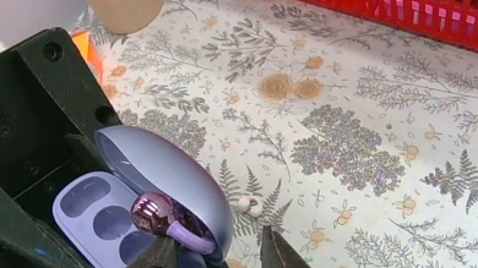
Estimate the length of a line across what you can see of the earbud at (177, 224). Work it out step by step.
Actual span ≈ 2.7 cm
Edges: (133, 203), (214, 243)
Span in pixels = sqrt((214 - 133)^2 + (243 - 203)^2) = 90 px
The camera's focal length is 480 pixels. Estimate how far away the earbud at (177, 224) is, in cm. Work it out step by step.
Distance = focal length * actual span / span in pixels = 480 * 2.7 / 90 = 14.4 cm
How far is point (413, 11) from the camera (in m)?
0.521
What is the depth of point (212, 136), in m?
0.576
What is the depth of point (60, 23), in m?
0.801
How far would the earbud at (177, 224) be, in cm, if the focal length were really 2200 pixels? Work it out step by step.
Distance = focal length * actual span / span in pixels = 2200 * 2.7 / 90 = 66.0 cm
